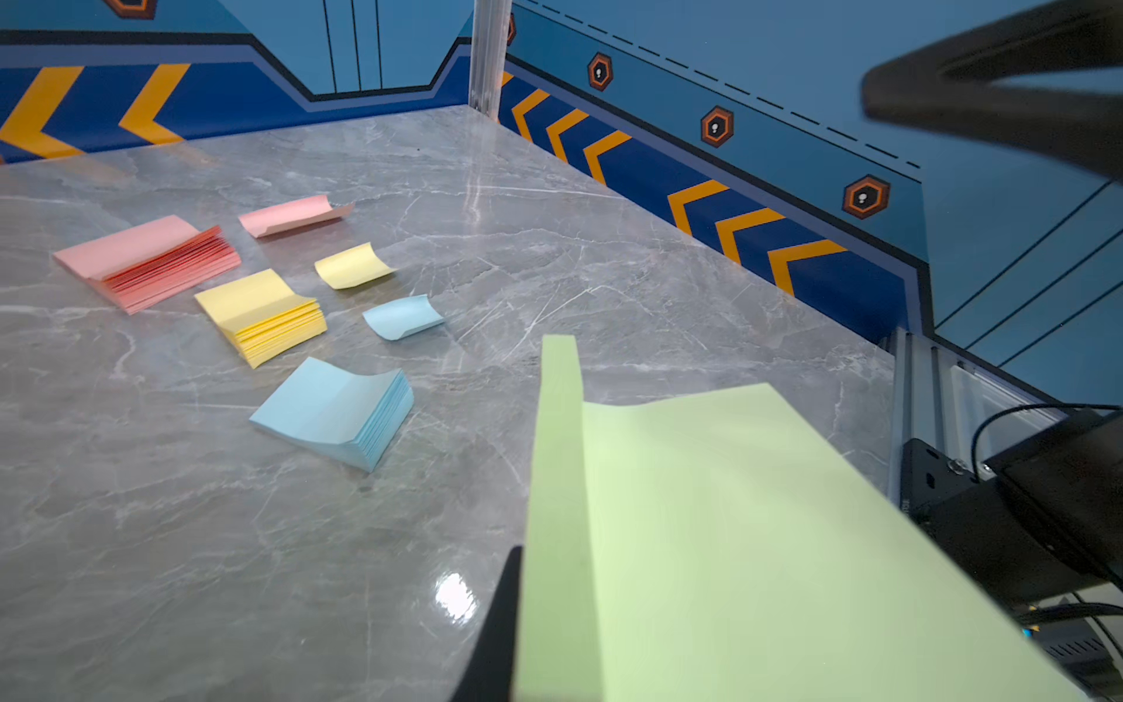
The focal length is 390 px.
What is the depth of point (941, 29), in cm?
37.9
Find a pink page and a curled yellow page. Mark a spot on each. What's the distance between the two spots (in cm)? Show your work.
Pink page: pixel (310, 210), depth: about 36.9 cm
Curled yellow page: pixel (348, 269), depth: about 34.0 cm
Difference in the image plane: about 7.6 cm
Depth difference = 36.9 - 34.0 = 2.9 cm
Total distance = sqrt(difference in the image plane^2 + depth difference^2) = sqrt(7.6^2 + 2.9^2) = 8.1 cm
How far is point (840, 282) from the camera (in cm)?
52.3
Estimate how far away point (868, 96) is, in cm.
9.8
